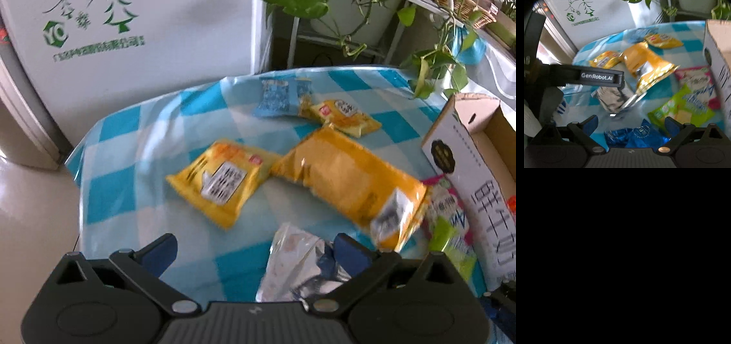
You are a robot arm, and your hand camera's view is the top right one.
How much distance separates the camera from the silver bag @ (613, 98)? That's 18.9 cm.
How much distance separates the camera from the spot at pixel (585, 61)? That's 33.7 cm.
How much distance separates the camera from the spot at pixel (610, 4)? That's 31.8 cm.
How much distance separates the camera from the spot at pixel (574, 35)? That's 60.3 cm.
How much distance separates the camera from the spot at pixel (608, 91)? That's 19.5 cm.
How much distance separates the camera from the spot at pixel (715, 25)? That's 14.8 cm.
